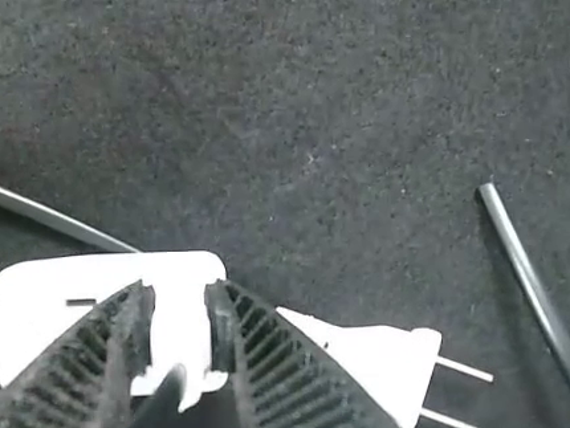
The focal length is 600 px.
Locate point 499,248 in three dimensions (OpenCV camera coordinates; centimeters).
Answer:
(5.4, 0.9, 16.1)

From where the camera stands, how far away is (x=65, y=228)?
0.466 ft

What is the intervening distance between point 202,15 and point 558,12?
98 mm

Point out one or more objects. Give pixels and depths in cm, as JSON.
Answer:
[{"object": "white socket block", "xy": [60, 302], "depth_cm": 12.8}, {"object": "loose white two-prong plug", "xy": [377, 370], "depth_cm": 14.3}]

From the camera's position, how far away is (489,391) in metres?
0.154

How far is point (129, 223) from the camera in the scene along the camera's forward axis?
0.477 feet

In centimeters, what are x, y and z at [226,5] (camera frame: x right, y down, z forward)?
(-1.6, -5.5, 16.0)

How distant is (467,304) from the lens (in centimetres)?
15.7

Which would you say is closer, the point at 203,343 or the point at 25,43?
the point at 203,343

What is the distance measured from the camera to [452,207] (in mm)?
161

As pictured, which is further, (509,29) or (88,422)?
(509,29)

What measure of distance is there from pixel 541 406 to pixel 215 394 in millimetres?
80

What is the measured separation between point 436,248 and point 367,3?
0.068 metres

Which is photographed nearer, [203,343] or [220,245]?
[203,343]

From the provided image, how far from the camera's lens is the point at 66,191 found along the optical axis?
144 mm

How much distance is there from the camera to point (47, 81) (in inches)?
5.83

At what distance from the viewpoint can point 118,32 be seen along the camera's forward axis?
0.154 m

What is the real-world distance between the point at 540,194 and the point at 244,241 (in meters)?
0.078
